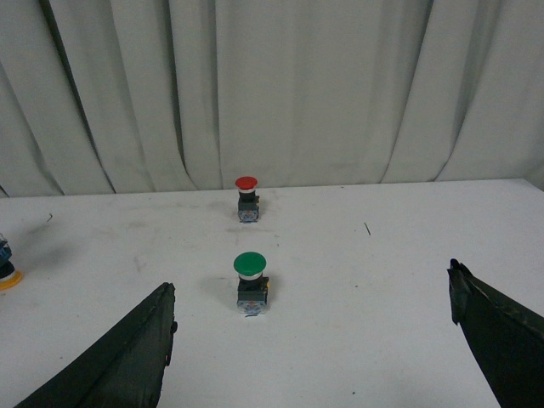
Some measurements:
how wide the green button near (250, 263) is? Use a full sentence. A grasp on the green button near (250, 263) requires a jaw opening of about 1.4 inches.
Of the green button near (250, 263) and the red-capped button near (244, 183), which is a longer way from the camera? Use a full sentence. Comparing how far the green button near (250, 263) and the red-capped button near (244, 183) are from the camera, the farther is the red-capped button.
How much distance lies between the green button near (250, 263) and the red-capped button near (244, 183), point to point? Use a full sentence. The estimated distance from the red-capped button near (244, 183) to the green button near (250, 263) is 8.5 inches.
